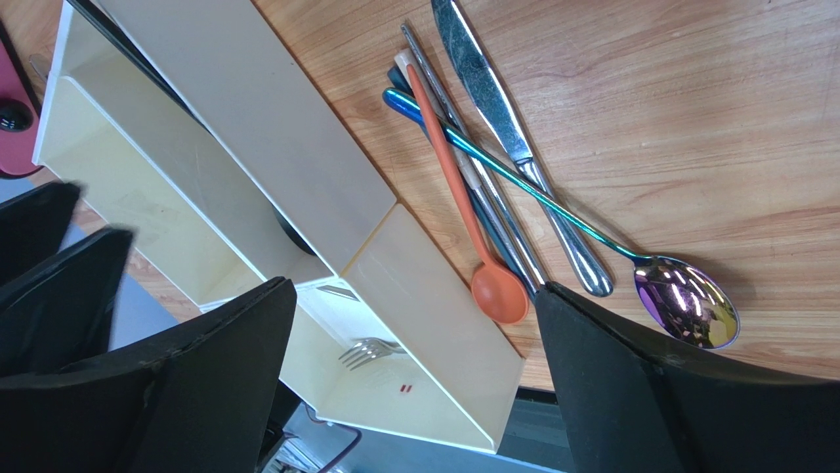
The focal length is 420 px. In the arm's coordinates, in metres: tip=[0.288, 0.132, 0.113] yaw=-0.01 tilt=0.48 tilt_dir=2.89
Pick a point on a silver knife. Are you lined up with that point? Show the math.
Silver knife: pixel (493, 99)
Going straight down, the gripper lands at: (502, 148)
Error right in the picture ~ -0.008 m
Error up in the picture ~ 0.025 m
Picture right, in the arm's axes = (cos(yaw), sin(yaw)) = (cos(-0.01), sin(-0.01)) = (1.000, -0.010)
Picture up, in the arm's axes = (-sin(yaw), cos(yaw)) = (0.010, 1.000)
Move = error right * picture right + error up * picture up = -0.008 * (1.000, -0.010) + 0.025 * (0.010, 1.000) = (-0.008, 0.025) m
Goal = tip + move = (0.288, 0.132) + (-0.008, 0.025) = (0.280, 0.157) m
Length of the move = sqrt((-0.008)**2 + 0.025**2) = 0.026 m
Lined up (within 0.02 m)? 0.026 >= 0.02, so no
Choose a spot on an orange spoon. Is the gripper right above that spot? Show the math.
Orange spoon: pixel (497, 293)
Going straight down, the gripper lands at: (502, 148)
Error right in the picture ~ 0.012 m
Error up in the picture ~ -0.102 m
Picture right, in the arm's axes = (cos(yaw), sin(yaw)) = (cos(-0.01), sin(-0.01)) = (1.000, -0.010)
Picture up, in the arm's axes = (-sin(yaw), cos(yaw)) = (0.010, 1.000)
Move = error right * picture right + error up * picture up = 0.012 * (1.000, -0.010) + (-0.102) * (0.010, 1.000) = (0.011, -0.102) m
Goal = tip + move = (0.288, 0.132) + (0.011, -0.102) = (0.299, 0.030) m
Length of the move = sqrt(0.011**2 + (-0.102)**2) = 0.103 m
Lined up (within 0.02 m)? 0.103 >= 0.02, so no
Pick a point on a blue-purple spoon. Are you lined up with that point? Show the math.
Blue-purple spoon: pixel (686, 301)
Going straight down, the gripper lands at: (502, 148)
Error right in the picture ~ 0.103 m
Error up in the picture ~ -0.049 m
Picture right, in the arm's axes = (cos(yaw), sin(yaw)) = (cos(-0.01), sin(-0.01)) = (1.000, -0.010)
Picture up, in the arm's axes = (-sin(yaw), cos(yaw)) = (0.010, 1.000)
Move = error right * picture right + error up * picture up = 0.103 * (1.000, -0.010) + (-0.049) * (0.010, 1.000) = (0.103, -0.050) m
Goal = tip + move = (0.288, 0.132) + (0.103, -0.050) = (0.391, 0.082) m
Length of the move = sqrt(0.103**2 + (-0.050)**2) = 0.114 m
Lined up (within 0.02 m)? 0.114 >= 0.02, so no
